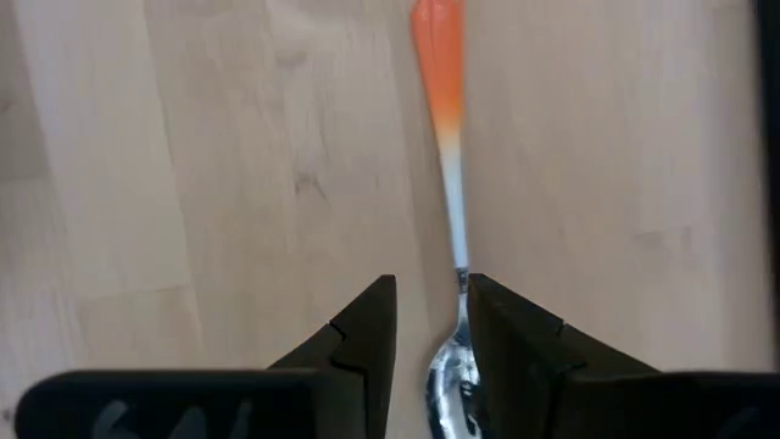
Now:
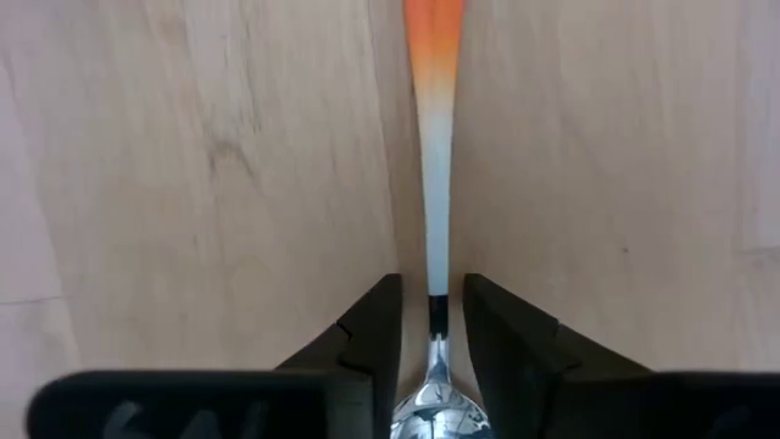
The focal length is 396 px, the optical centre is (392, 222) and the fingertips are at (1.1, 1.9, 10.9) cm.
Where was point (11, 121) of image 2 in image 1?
[168, 165]
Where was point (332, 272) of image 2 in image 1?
[377, 259]
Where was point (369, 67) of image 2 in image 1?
[399, 127]
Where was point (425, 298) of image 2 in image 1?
[452, 270]
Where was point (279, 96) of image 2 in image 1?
[342, 146]
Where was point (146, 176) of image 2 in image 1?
[253, 199]
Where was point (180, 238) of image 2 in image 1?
[275, 240]
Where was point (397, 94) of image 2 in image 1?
[417, 144]
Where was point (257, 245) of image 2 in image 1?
[327, 243]
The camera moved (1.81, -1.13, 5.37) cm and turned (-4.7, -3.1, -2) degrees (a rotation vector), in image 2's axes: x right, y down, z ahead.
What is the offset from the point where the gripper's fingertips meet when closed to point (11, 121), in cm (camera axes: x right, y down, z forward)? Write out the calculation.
Same point in image 1: (168, 165)
Lens distortion: small
Corrected for the turn = (168, 165) rotated by (4.7, 3.1, 2) degrees = (195, 126)
Shift in x = 195 − 11 = 184 px
Pixels from centre = 195 − 392 = -197 px
Depth = (focal length × move right − pixels from centre × move ahead) / shift = (396 × 1.81 − (-197) × 5.37) / 184 = (716.76 − (-1057.89)) / 184 = 1774.65 / 184 = 9.6 cm
Right of the camera = (x − centre x) × depth / focal length = (11 − 392) × 9.6 / 396 = -9.2 cm
Down from the camera = (y − centre y) × depth / focal length = (121 − 222) × 9.6 / 396 = -2.4 cm
Offset = (right, down, depth) − fingertips = (-9.2, -2.4, 9.6) − (1.1, 1.9, 10.9) = (-10.3, -4.3, -1.3) cm
Is that point where the fingertips would close? no
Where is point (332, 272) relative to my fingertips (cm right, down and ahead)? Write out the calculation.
Same point in image 1: (377, 259)
Lens distortion: small
Corrected for the turn = (377, 259) rotated by (4.7, 3.1, 2) degrees = (398, 226)
Shift in x = 398 − 332 = 66 px
Pixels from centre = 398 − 392 = 6 px
Depth = (focal length × move right − pixels from centre × move ahead) / shift = (396 × 1.81 − 6 × 5.37) / 66 = (716.76 − 32.22) / 66 = 684.54 / 66 = 10.4 cm
Right of the camera = (x − centre x) × depth / focal length = (332 − 392) × 10.4 / 396 = -1.6 cm
Down from the camera = (y − centre y) × depth / focal length = (272 − 222) × 10.4 / 396 = 1.3 cm
Offset = (right, down, depth) − fingertips = (-1.6, 1.3, 10.4) − (1.1, 1.9, 10.9) = (-2.7, -0.6, -0.5) cm
Is that point where the fingertips would close? maybe
